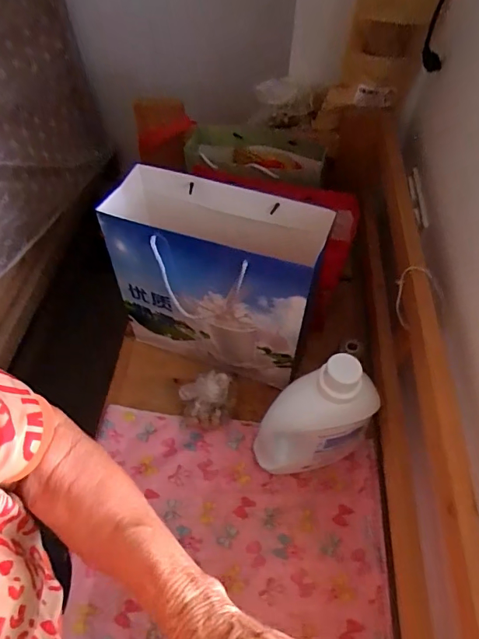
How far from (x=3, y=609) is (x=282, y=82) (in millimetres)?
930

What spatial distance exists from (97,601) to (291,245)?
607 mm

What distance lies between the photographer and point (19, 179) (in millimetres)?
869

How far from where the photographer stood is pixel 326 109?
0.884m

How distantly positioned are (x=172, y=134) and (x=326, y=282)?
464mm

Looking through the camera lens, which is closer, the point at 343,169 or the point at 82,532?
the point at 82,532

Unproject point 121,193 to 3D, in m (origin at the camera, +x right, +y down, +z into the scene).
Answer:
(-0.194, -0.207, 0.736)

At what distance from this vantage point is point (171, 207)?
2.446 ft

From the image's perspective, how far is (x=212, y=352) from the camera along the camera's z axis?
0.841m

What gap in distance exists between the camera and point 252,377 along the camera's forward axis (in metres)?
0.851

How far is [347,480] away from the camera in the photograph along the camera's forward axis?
2.483 ft

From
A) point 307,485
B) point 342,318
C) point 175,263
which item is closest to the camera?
point 175,263

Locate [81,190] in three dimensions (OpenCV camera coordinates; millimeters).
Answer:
(-378, -307, 1068)

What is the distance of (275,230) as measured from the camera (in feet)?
2.377

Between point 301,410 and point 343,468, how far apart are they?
214mm

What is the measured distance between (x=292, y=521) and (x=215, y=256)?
435 mm

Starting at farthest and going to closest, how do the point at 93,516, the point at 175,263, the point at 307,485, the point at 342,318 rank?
the point at 342,318 → the point at 307,485 → the point at 175,263 → the point at 93,516

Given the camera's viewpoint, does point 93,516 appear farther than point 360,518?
No

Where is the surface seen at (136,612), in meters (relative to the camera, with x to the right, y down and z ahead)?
(-0.147, 0.419, 0.640)

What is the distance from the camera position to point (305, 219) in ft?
2.270

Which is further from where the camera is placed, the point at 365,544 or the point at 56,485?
the point at 365,544

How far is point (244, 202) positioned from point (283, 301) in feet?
0.574

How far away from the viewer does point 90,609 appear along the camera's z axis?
63.8cm
